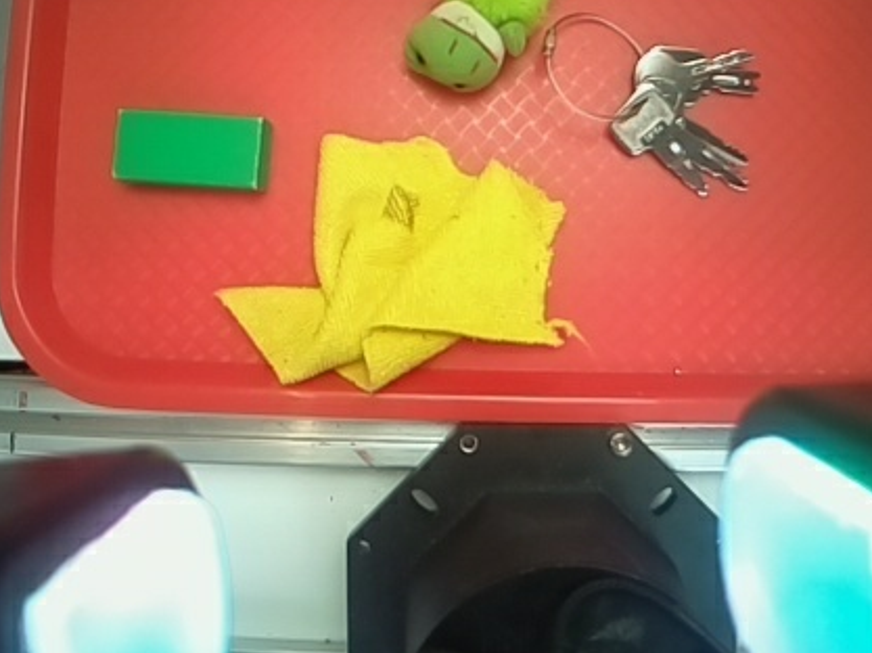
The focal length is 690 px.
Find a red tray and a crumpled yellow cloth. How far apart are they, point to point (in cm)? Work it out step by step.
Red tray: pixel (850, 300), depth: about 28.7 cm
Crumpled yellow cloth: pixel (408, 258), depth: about 26.9 cm
Gap in the image plane: about 18.5 cm
Depth gap = 28.7 - 26.9 = 1.8 cm
Distance = sqrt(gap in the image plane^2 + depth gap^2) = sqrt(18.5^2 + 1.8^2) = 18.6 cm
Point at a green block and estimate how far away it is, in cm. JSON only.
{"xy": [191, 147], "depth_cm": 27.2}
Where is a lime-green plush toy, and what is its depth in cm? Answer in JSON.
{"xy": [484, 5], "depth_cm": 25.6}
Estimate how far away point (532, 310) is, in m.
0.27
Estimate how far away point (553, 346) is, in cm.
28.1
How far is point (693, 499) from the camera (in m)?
0.27
